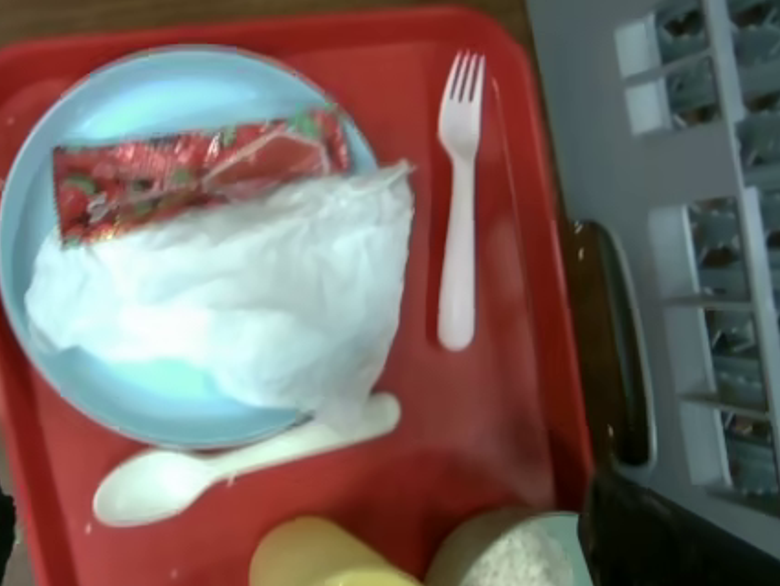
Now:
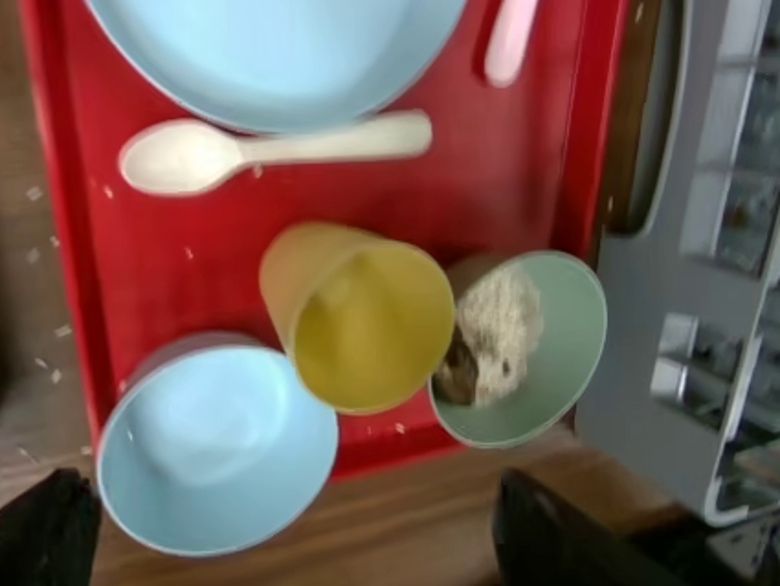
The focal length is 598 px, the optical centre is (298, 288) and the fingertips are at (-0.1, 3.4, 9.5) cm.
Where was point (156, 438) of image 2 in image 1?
out of view
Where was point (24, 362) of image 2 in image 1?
out of view
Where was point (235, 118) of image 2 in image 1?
[204, 436]
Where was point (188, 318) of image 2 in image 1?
out of view
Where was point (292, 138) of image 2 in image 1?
[261, 445]
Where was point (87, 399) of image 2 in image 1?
out of view
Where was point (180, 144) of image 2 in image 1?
[150, 473]
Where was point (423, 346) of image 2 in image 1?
out of view
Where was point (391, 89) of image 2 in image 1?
[348, 384]
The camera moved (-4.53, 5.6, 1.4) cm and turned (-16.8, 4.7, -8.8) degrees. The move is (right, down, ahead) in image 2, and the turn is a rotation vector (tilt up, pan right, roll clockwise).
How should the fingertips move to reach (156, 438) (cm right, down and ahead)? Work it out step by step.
In image 1: out of view, so can't triangulate
Depth by eye ≈ 32.0 cm
Right of the camera = (x − centre x) × depth ÷ focal length = (156 − 298) × 32.0 ÷ 598 = -7.6 cm
Down from the camera = (y − centre y) × depth ÷ focal length = (438 − 288) × 32.0 ÷ 598 = 8.0 cm
Offset = (right, down, depth) − fingertips = (-7.6, 8.0, 32.0) − (-0.1, 3.4, 9.5) = (-7.5, 4.6, 22.5) cm
Is that point where the fingertips would close? no
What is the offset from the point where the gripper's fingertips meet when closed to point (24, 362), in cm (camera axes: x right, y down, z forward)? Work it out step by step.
In image 1: out of view, so can't triangulate
Depth by eye ≈ 29.2 cm
Right of the camera = (x − centre x) × depth ÷ focal length = (24 − 298) × 29.2 ÷ 598 = -13.4 cm
Down from the camera = (y − centre y) × depth ÷ focal length = (362 − 288) × 29.2 ÷ 598 = 3.6 cm
Offset = (right, down, depth) − fingertips = (-13.4, 3.6, 29.2) − (-0.1, 3.4, 9.5) = (-13.3, 0.2, 19.7) cm
Is that point where the fingertips would close? no
